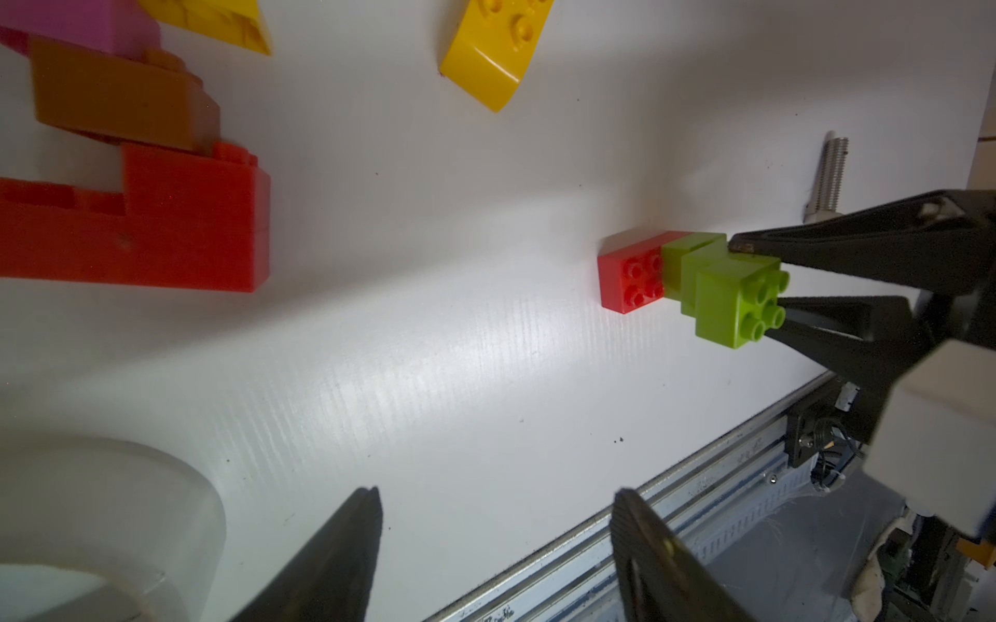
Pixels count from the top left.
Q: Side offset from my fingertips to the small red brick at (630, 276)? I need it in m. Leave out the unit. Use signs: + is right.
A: 0.075
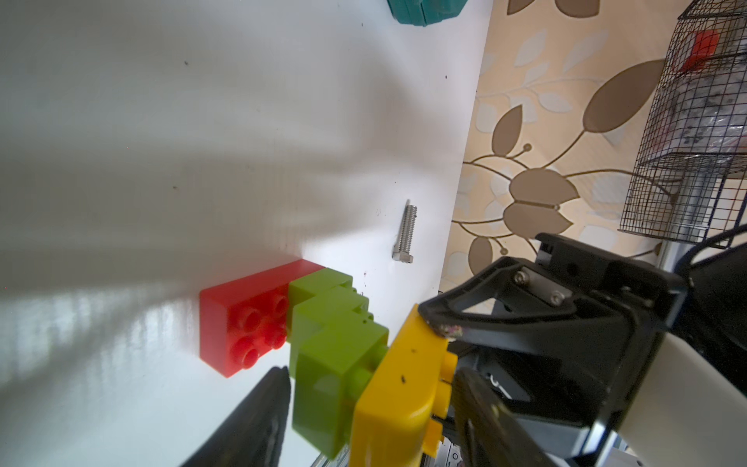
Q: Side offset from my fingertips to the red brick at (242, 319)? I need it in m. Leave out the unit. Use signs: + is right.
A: -0.052
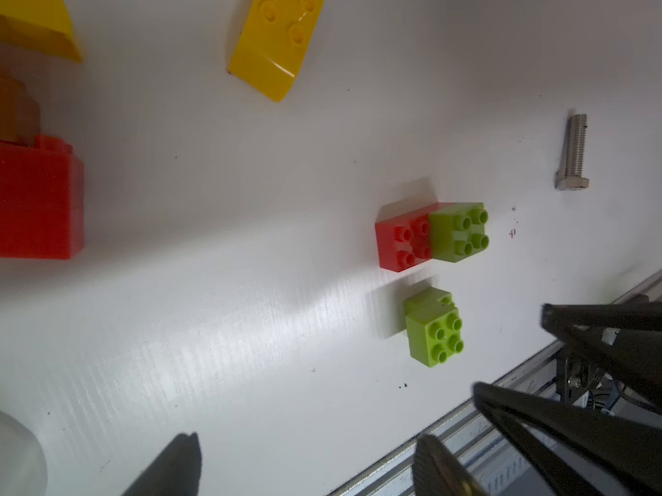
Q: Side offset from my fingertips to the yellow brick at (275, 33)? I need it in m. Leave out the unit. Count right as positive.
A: -0.015
